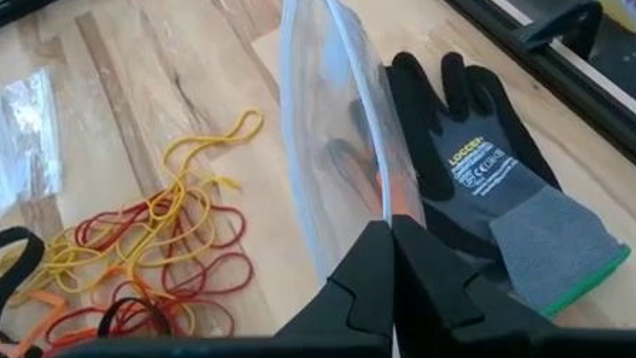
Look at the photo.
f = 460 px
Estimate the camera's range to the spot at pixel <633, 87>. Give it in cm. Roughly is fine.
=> 50
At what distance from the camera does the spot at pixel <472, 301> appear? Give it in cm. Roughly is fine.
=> 6
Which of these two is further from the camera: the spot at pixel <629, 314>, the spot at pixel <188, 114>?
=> spot at pixel <188, 114>
